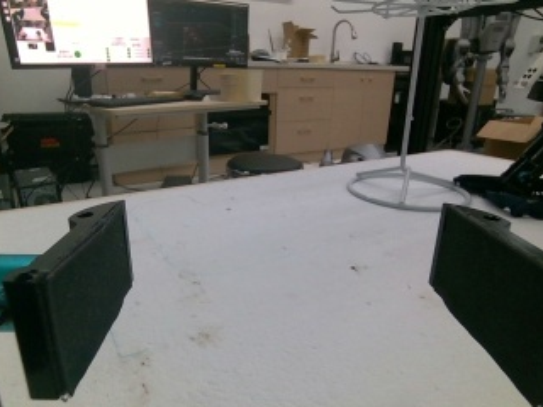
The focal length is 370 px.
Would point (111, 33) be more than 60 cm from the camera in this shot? yep
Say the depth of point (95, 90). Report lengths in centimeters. roughly 179.4 cm
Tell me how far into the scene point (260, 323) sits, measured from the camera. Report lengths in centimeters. roughly 22.5 cm
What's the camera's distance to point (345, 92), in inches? roughly 113.9 in
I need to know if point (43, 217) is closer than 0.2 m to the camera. nope
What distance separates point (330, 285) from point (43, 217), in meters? roughly 0.314 m
